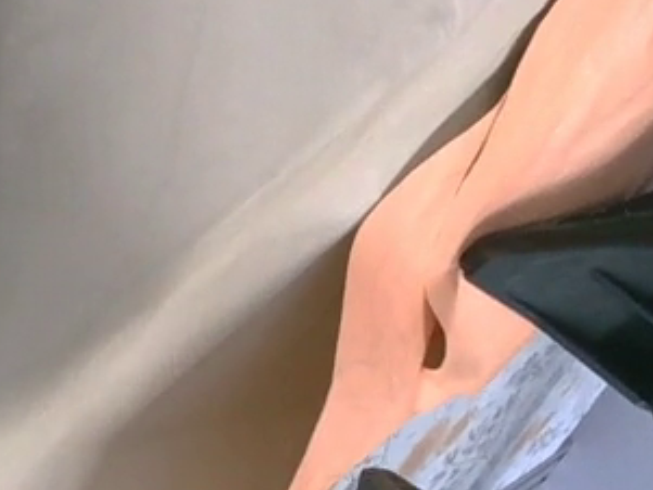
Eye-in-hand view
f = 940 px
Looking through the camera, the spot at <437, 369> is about 32.5 cm away.
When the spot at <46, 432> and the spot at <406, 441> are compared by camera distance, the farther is the spot at <406, 441>.
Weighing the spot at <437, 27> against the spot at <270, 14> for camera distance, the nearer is the spot at <270, 14>.
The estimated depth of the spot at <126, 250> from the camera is 14.7 cm.
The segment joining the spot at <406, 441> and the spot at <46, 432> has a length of 25.2 cm.
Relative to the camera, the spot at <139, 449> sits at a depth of 18.8 cm.
